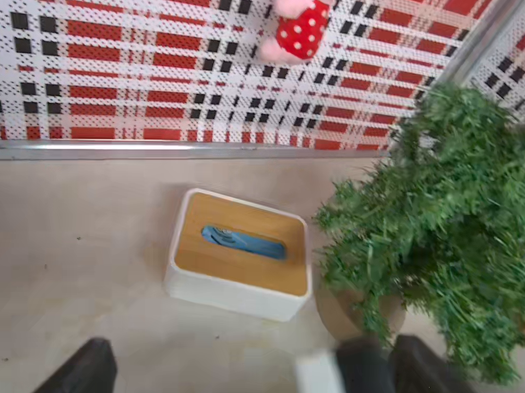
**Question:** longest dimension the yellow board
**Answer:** 6.6 inches

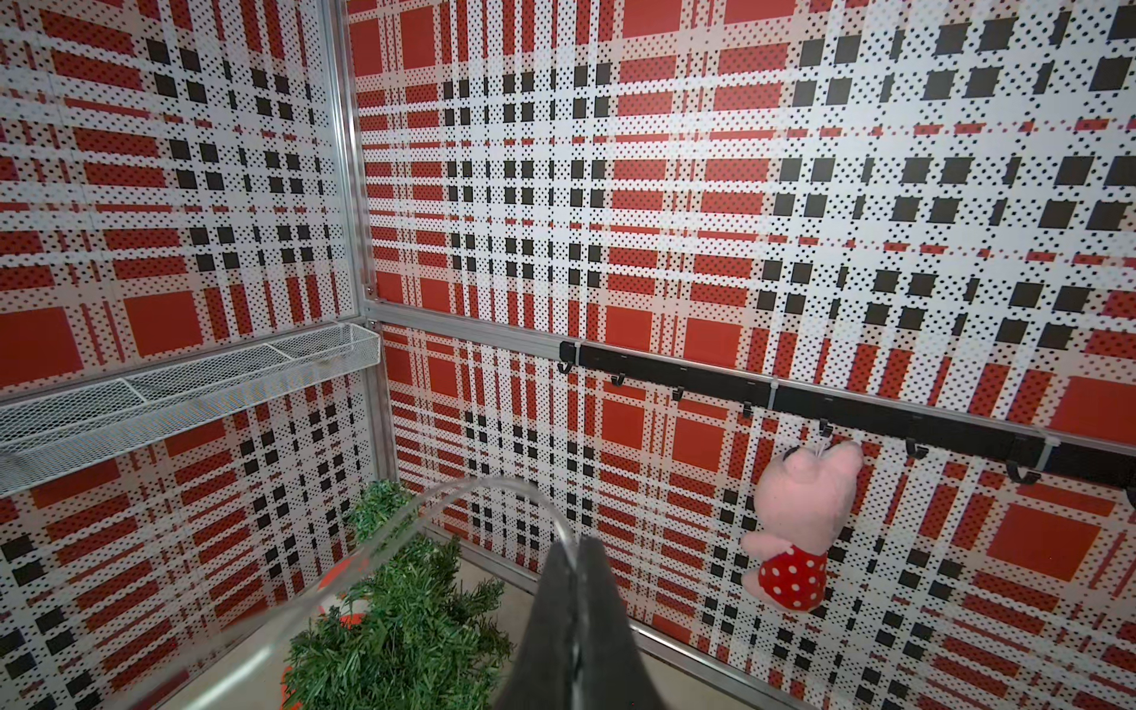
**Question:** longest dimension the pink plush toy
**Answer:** 7.1 inches

